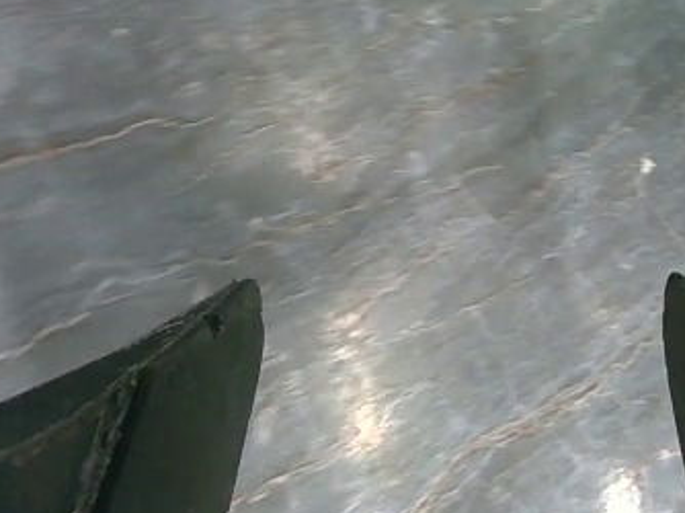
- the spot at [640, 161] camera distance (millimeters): 223
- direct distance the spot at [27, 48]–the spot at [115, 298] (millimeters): 55
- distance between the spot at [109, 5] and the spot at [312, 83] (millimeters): 46
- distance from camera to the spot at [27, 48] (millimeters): 169
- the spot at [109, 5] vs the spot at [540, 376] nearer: spot at [109, 5]
